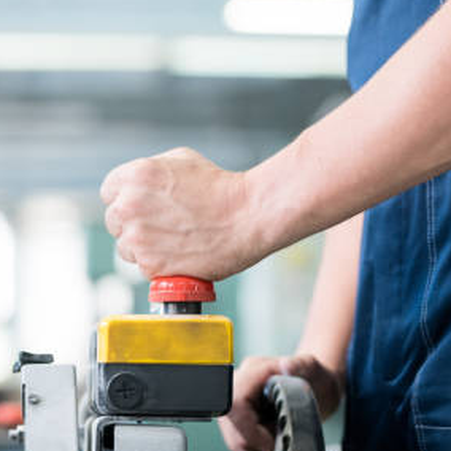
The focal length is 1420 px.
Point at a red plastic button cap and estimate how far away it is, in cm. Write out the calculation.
Pixel: (181, 289)
Edge pixels: (150, 288), (215, 291)
Apparent span = √((215 - 150)² + (291 - 288)²) = 65 px
Physical span ≈ 3.6 cm
Depth = focal length · physical span / apparent span = 1420 · 3.6 / 65 = 78.6 cm
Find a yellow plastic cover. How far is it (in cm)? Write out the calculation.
Pixel: (167, 340)
Edge pixels: (99, 339), (232, 340)
Apparent span = √((232 - 99)² + (340 - 339)²) = 133 px
Physical span ≈ 7.1 cm
Depth = focal length · physical span / apparent span = 1420 · 7.1 / 133 = 75.8 cm
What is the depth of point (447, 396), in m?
0.839
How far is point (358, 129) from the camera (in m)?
0.760
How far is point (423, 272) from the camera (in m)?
0.879
